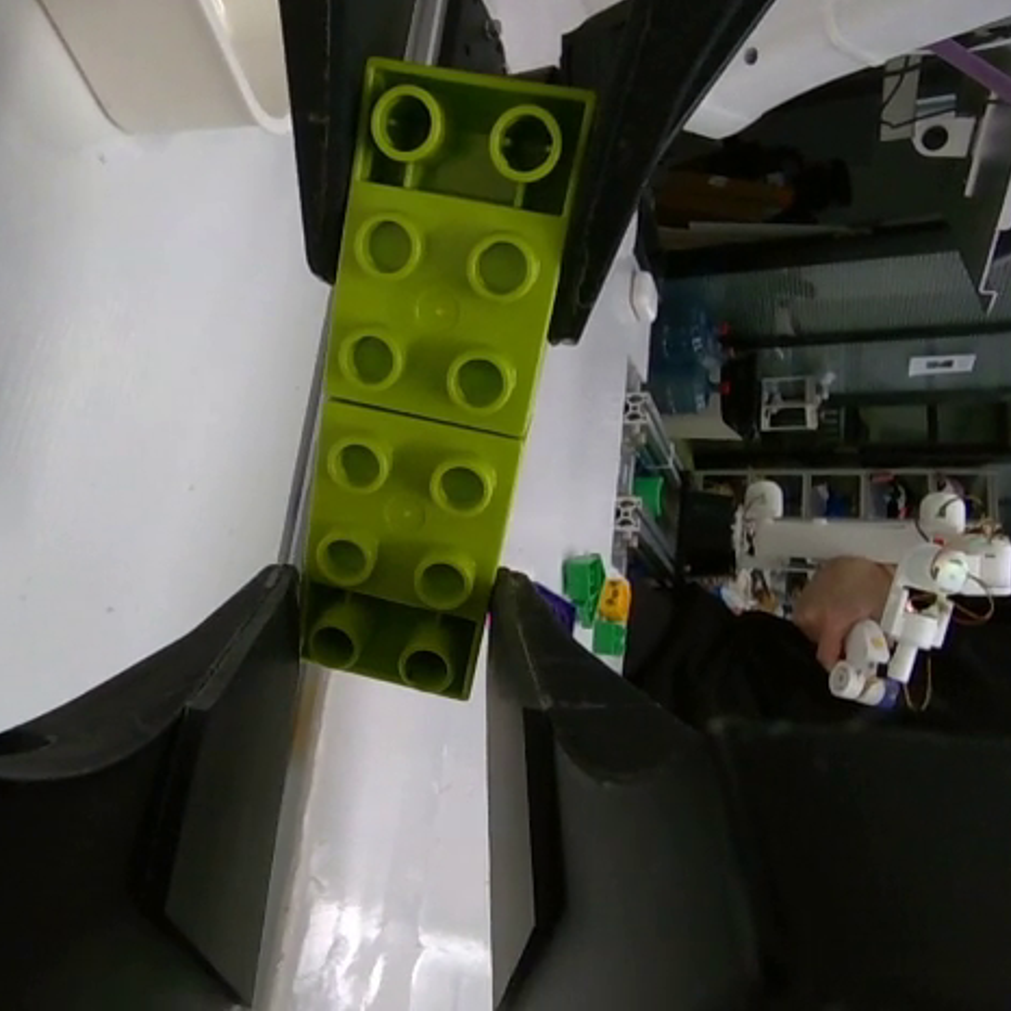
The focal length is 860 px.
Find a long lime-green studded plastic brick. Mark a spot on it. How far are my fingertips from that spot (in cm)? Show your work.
Where the fingertips would meet: at (379, 593), depth ≈ 14.9 cm
Long lime-green studded plastic brick: at (469, 159), depth ≈ 11.6 cm
Ahead = object depth - fingertip depth = 11.6 - 14.9 = -3.3 cm
Right of the fingertips ≈ 1.4 cm
Down from the fingertips ≈ -6.3 cm
Straight-line distance = √(ahead² + right² + down²) = √((-3.3)² + 1.4² + (-6.3)²) = 7.2 cm
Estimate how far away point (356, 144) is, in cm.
11.6
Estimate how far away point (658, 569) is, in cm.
104.7
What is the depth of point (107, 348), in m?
0.280
